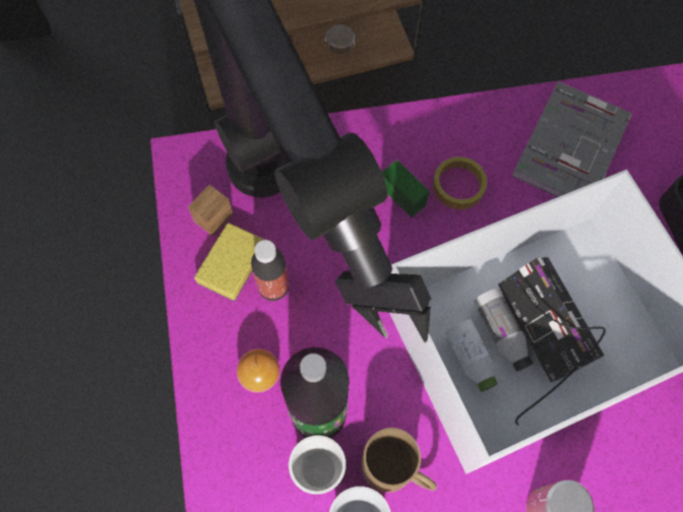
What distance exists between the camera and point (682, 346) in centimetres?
114.2

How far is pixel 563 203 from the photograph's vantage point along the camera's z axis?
1120mm

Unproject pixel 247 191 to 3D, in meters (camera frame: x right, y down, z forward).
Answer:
(-0.162, -0.111, 1.261)

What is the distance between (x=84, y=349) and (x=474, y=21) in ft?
4.82

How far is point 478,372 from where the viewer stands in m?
1.12

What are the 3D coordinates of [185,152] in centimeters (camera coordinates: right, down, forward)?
(-27.8, -18.4, 131.1)

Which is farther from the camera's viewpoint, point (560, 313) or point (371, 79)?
point (371, 79)

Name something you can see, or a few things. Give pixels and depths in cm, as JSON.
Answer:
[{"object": "block", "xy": [210, 210], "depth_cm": 120.1}, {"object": "box", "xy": [543, 331], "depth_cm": 113.8}, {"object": "bottle", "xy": [503, 328], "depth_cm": 114.3}]

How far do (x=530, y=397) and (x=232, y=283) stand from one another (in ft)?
1.67

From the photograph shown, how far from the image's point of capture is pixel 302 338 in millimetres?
1185

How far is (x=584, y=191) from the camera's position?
1.11m

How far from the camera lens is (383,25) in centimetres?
219.7

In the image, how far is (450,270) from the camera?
1192mm

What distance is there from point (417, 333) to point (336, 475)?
0.24 metres

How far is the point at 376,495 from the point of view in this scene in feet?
3.35

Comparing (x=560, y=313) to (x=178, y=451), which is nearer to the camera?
(x=560, y=313)

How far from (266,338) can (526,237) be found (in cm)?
46.0

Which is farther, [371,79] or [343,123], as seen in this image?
[371,79]
